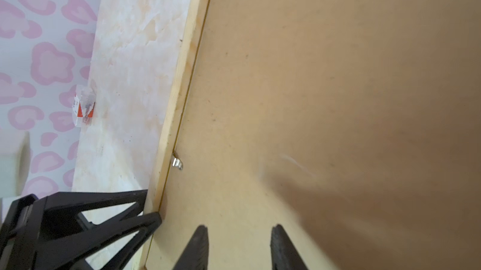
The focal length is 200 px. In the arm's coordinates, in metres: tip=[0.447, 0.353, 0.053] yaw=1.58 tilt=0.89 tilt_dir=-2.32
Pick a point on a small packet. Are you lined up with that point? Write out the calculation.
Small packet: at (85, 97)
Where the gripper would land if it went straight down: (271, 218)
Offset right in the picture ~ -0.406 m
Offset up in the picture ~ 0.127 m
Picture right, in the arm's axes = (cos(yaw), sin(yaw)) = (cos(1.58), sin(1.58)) = (-0.009, 1.000)
Picture up, in the arm's axes = (-sin(yaw), cos(yaw)) = (-1.000, -0.009)
Move = offset right * picture right + offset up * picture up = -0.406 * (-0.009, 1.000) + 0.127 * (-1.000, -0.009) = (-0.123, -0.407) m
Goal = tip + move = (0.447, 0.353) + (-0.123, -0.407) = (0.324, -0.054) m
Length of the move = sqrt((-0.123)**2 + (-0.407)**2) = 0.425 m
Lined up (within 0.02 m)? 0.425 >= 0.02, so no
